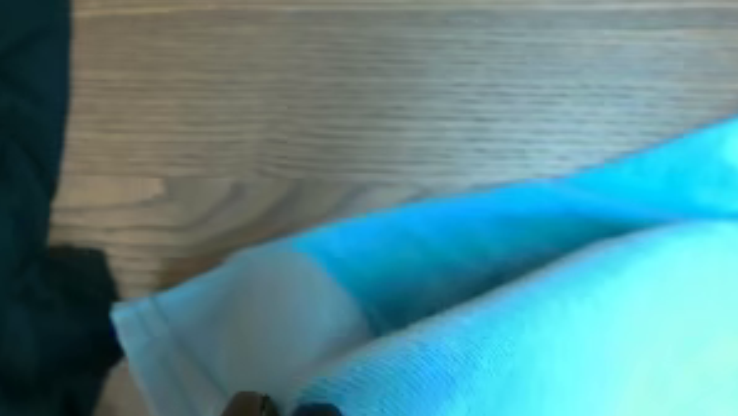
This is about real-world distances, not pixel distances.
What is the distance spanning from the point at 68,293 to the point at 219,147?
0.343 ft

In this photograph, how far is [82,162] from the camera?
41.1cm

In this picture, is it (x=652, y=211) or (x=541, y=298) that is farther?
(x=652, y=211)

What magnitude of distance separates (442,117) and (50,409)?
0.774ft

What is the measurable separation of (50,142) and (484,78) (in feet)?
0.742

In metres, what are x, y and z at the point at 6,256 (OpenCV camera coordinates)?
(-0.181, 0.024, 0.388)

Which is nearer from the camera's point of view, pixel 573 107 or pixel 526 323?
pixel 526 323

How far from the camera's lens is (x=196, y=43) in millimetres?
413

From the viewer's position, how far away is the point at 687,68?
1.337 ft

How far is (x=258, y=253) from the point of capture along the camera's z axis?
0.406m

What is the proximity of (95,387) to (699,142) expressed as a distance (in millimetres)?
316

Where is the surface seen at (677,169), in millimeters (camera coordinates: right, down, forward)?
(147, -19, 401)

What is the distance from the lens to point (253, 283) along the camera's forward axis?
0.397m

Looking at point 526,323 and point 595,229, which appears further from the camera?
point 595,229

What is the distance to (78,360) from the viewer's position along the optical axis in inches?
15.14

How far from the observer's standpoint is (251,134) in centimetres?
41.0

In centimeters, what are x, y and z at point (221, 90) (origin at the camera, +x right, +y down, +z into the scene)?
(-7.7, -6.1, 41.2)

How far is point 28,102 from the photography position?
15.86 inches

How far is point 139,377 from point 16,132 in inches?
5.55

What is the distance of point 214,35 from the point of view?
0.413 metres

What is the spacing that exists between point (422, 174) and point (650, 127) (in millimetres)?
113
